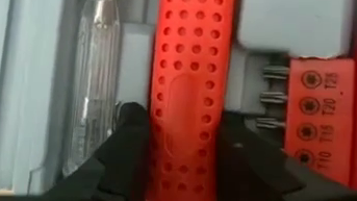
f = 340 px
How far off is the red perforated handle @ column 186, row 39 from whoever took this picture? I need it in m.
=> Approximately 0.092 m.
